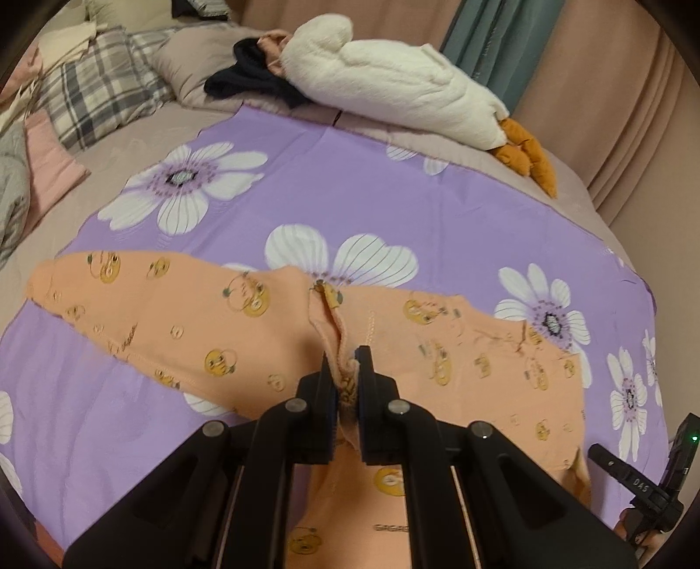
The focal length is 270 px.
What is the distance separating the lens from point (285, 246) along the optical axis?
276 millimetres

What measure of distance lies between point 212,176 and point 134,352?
0.268 m

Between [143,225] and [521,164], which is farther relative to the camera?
[521,164]

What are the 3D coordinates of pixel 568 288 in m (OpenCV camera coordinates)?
(0.415, 0.003, 0.389)

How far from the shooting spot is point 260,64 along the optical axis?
399 millimetres

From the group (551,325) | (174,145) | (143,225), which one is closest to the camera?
(143,225)

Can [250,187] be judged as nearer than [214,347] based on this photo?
No

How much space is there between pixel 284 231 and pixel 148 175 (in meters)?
0.256

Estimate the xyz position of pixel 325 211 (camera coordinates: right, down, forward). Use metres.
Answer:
(-0.032, -0.095, 0.330)

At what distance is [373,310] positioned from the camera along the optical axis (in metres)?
0.249

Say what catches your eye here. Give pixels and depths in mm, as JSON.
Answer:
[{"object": "white plush goose", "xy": [394, 83], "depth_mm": 367}, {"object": "small peach garment", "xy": [210, 324], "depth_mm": 199}, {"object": "purple flowered sheet", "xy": [350, 184], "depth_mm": 383}]

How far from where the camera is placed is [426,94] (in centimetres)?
38.3

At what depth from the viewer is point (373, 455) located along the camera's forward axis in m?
0.063

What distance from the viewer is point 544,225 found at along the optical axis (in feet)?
1.410

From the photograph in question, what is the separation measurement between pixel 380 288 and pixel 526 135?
0.639m

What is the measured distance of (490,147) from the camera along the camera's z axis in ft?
1.749

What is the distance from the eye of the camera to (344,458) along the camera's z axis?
161mm

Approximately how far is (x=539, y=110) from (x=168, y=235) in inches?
55.05
